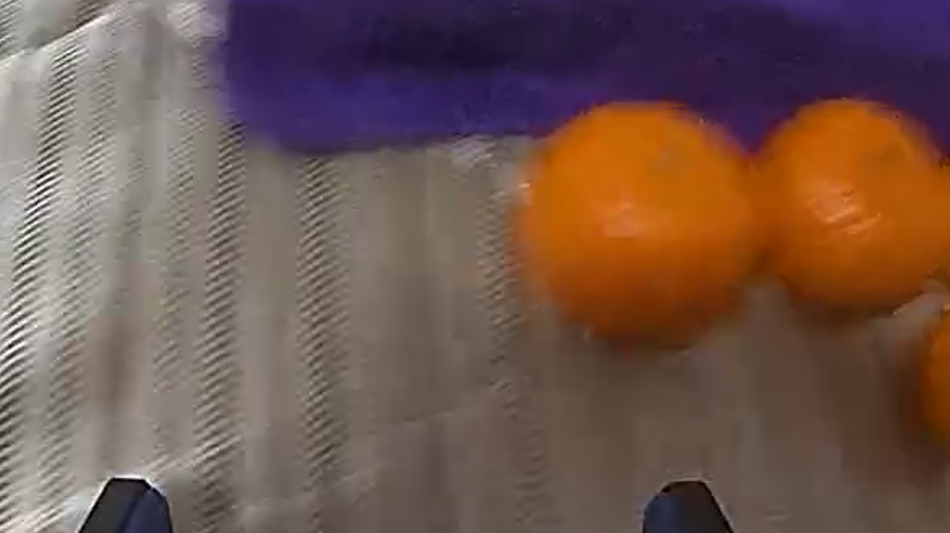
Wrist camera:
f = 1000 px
one of the oranges width = 0.04 metres.
the oranges camera distance = 0.15 metres.
